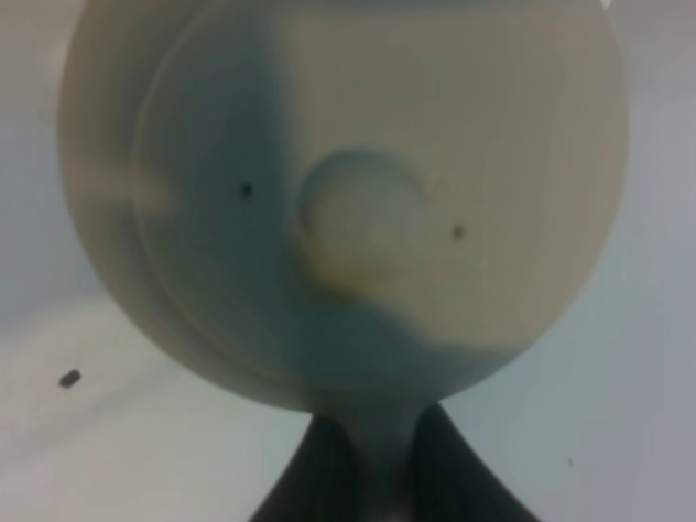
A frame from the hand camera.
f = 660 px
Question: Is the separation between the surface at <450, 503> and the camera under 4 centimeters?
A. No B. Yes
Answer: A. No

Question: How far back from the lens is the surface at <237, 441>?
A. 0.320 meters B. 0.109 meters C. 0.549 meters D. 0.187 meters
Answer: A. 0.320 meters

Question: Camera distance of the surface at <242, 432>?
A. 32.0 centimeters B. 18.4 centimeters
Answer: A. 32.0 centimeters

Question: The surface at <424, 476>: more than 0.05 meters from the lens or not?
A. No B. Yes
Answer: B. Yes

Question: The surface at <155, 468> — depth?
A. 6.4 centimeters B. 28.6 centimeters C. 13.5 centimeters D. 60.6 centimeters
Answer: B. 28.6 centimeters

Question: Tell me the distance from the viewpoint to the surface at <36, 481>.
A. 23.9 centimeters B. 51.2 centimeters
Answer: A. 23.9 centimeters

